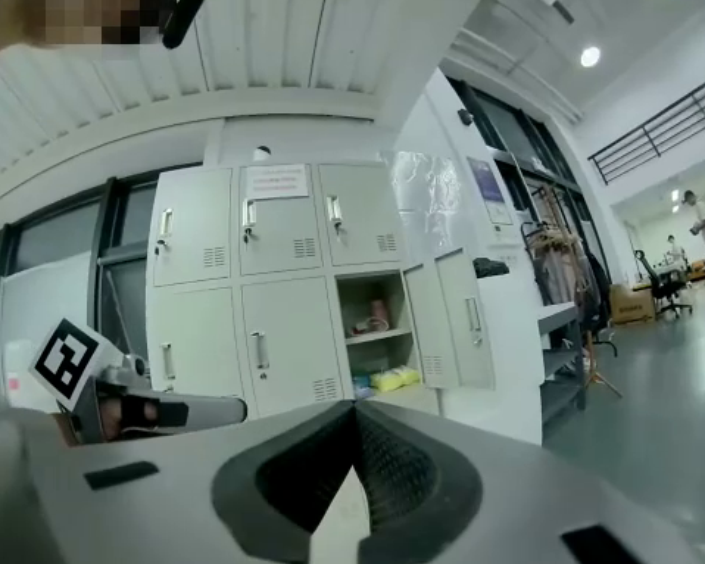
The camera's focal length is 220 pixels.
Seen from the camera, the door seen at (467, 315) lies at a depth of 23.3 inches.
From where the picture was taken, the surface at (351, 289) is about 40.4 inches away.
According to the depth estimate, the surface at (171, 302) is 22.7 inches from the camera.
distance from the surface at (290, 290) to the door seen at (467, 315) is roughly 21.1 inches
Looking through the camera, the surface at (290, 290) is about 26.7 inches away.
